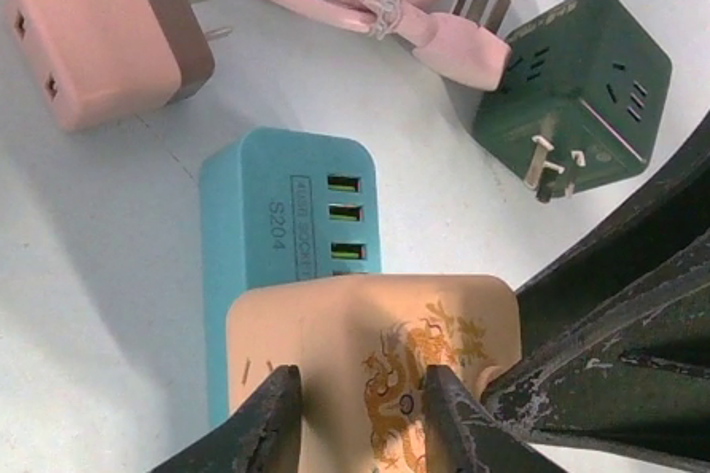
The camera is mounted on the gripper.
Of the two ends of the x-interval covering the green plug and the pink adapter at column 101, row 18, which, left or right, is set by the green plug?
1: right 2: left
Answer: 1
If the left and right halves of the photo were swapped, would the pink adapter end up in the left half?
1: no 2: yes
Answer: 1
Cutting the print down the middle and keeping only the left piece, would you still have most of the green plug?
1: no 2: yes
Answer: 1
